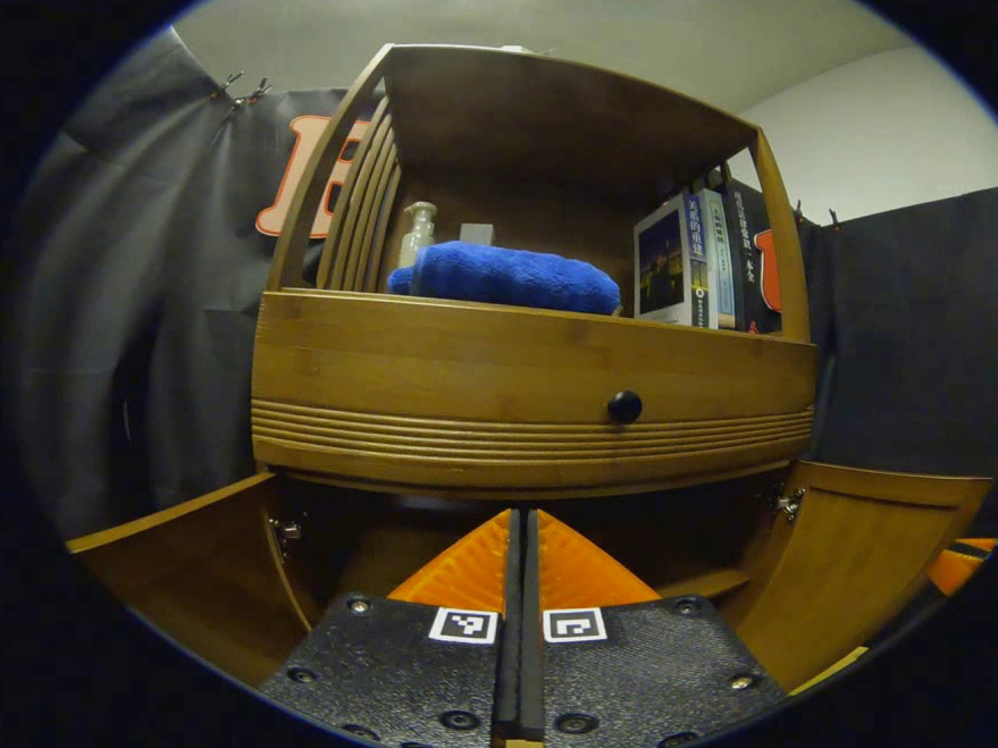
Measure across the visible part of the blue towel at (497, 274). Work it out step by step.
Actual size ≈ 17.1 cm
Edges: (414, 266), (617, 286)
Size in pixels = √((617 − 414)² + (286 − 266)²) = 204 px
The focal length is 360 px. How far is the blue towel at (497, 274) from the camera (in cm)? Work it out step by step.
Distance = focal length × actual size / size in pixels = 360 × 17.1 / 204 = 30.2 cm
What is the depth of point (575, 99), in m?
0.398
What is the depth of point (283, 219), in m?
0.533
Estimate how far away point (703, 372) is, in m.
0.271
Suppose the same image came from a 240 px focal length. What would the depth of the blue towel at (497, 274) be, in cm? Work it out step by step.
Distance = focal length × actual size / size in pixels = 240 × 17.1 / 204 = 20.1 cm
